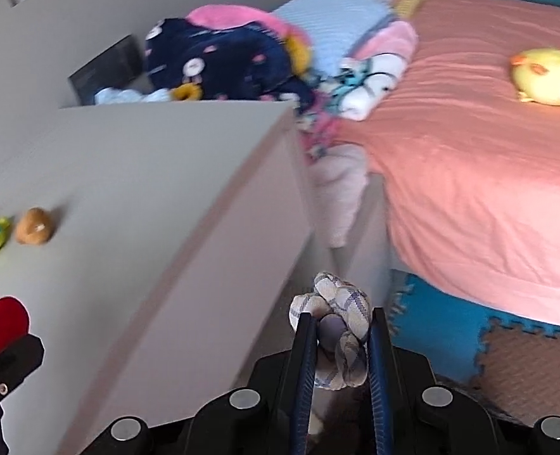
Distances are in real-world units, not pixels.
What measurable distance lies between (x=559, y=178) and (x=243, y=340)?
0.62 metres

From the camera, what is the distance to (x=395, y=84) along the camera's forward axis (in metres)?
0.86

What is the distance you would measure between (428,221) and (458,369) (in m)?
0.40

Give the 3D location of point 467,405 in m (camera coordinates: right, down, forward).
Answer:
(0.037, 0.037, 0.067)

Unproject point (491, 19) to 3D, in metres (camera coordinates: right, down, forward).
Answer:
(0.731, -0.760, 1.106)

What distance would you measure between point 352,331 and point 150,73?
0.72 metres

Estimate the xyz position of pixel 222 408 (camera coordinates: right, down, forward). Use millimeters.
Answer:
(-13, 37, 74)

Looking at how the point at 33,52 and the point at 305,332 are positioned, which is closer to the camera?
the point at 305,332

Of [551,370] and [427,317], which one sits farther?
[427,317]

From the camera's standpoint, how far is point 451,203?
2.308ft

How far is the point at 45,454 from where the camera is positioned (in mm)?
187

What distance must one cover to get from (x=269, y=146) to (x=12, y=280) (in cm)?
28.5

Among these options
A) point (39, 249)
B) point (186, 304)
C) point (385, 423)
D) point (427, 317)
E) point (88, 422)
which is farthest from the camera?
point (427, 317)

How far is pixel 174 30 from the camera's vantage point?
2.153 feet

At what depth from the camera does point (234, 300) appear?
35.7 cm

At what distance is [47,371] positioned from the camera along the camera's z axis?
231 mm

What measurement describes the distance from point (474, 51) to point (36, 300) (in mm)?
1162

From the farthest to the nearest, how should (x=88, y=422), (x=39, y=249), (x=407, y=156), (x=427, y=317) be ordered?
1. (x=427, y=317)
2. (x=407, y=156)
3. (x=39, y=249)
4. (x=88, y=422)

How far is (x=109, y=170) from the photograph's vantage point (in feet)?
1.26

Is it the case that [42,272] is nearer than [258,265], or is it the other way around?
[42,272]

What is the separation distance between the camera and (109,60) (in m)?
0.67

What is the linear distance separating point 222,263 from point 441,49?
1.00m

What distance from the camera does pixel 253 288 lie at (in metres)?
0.38
